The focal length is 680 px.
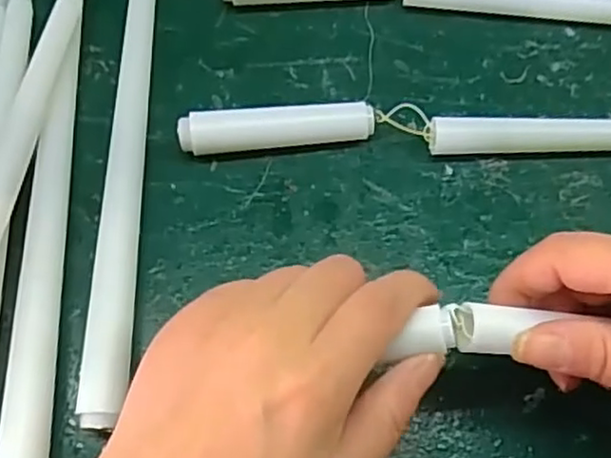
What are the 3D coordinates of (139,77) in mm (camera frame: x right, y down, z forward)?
(-80, -72, 329)

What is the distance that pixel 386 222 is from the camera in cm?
30.7

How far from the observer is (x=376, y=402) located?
21.4 centimetres

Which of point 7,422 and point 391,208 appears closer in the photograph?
point 7,422

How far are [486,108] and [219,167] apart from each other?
0.131 metres

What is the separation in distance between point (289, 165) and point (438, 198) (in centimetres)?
7.1

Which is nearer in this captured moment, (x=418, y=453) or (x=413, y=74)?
(x=418, y=453)

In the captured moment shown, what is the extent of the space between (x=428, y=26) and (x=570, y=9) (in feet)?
0.234

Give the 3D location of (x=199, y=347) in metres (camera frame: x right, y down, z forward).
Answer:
(-0.033, 0.037, 0.210)

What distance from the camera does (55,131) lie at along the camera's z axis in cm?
31.2

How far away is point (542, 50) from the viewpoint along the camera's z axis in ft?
1.111

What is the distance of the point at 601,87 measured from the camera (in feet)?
1.084

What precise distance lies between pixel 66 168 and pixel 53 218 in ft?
0.084

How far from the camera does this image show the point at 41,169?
1.003 feet

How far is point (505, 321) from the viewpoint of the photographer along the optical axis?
22.1 centimetres

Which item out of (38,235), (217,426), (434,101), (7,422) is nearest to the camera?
(217,426)

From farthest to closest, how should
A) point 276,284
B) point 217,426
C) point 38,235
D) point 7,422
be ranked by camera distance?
point 38,235 → point 7,422 → point 276,284 → point 217,426

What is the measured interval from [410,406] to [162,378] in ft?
0.262

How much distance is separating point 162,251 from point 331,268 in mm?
103

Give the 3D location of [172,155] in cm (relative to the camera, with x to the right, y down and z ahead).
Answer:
(-6.2, -3.4, 31.9)

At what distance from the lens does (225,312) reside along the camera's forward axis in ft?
0.702

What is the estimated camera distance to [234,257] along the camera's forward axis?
302 mm

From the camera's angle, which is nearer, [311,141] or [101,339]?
[101,339]
